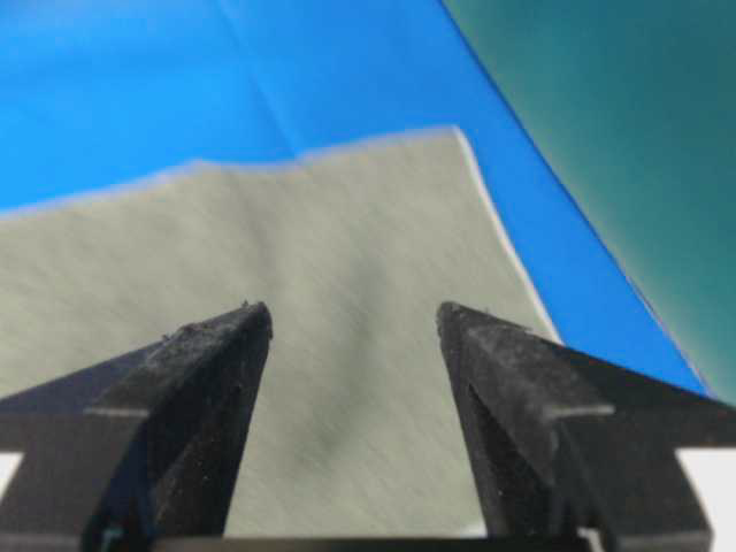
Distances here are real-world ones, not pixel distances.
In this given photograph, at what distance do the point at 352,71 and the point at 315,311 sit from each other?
178 millimetres

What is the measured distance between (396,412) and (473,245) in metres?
0.109

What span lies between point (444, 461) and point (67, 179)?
0.260 m

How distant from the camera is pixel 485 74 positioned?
0.486 meters

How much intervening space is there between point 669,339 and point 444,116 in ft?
0.615

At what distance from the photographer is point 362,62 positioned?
484 mm

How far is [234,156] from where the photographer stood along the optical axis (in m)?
0.439

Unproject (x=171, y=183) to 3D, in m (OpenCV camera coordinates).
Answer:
(-0.108, -0.058, 0.418)

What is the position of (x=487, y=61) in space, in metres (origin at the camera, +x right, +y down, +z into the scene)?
(0.079, -0.145, 0.482)

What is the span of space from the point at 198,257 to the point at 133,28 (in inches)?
7.63

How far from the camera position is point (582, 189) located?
43.1cm

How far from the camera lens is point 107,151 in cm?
43.4

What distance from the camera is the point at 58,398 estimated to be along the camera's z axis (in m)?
0.091

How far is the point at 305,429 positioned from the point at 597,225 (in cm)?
20.3

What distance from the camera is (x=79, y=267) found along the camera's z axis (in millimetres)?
383

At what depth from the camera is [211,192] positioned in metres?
0.417

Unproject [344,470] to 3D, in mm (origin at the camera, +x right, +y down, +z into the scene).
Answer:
(-10, 86, 346)

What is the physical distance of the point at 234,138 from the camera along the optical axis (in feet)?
1.464
